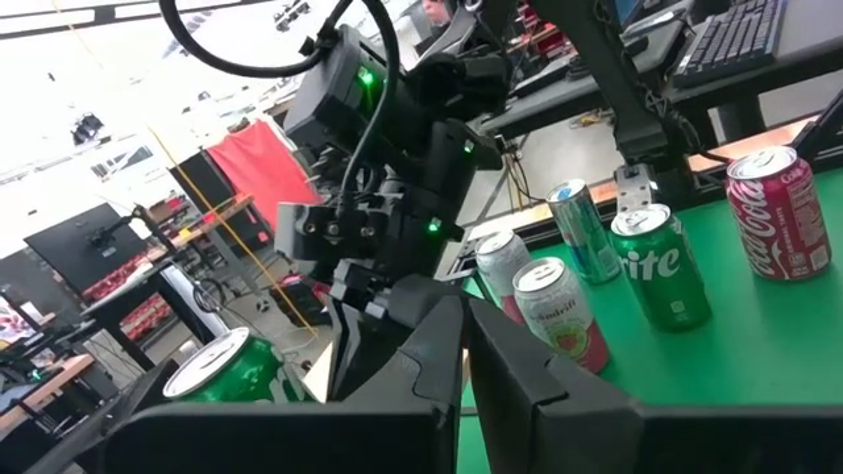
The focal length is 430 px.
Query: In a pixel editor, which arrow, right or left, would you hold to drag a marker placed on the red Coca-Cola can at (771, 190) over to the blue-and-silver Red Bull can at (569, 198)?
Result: Left.
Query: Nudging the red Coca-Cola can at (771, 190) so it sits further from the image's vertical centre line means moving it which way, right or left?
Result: Right.
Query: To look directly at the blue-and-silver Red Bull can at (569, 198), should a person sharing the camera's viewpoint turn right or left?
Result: Right.
